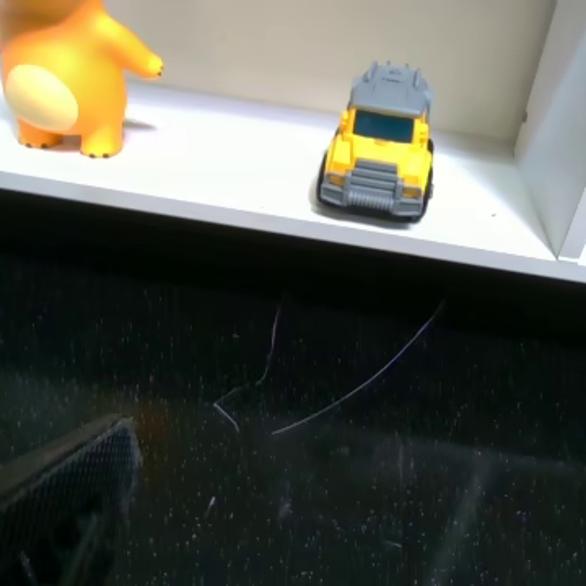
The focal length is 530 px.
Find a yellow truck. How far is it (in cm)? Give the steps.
Location: (378, 161)
Edge pixels: (337, 131), (431, 148)
Size in the image = √((431 − 337)² + (148 − 131)²) = 96 px
Physical size ≈ 5.1 cm
Depth = focal length × physical size / size in the image = 530 × 5.1 / 96 = 28.2 cm
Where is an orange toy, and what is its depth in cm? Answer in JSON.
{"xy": [67, 49], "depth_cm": 28.4}
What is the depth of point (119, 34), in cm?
30.1
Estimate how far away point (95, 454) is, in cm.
8.6
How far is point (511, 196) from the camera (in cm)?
35.3
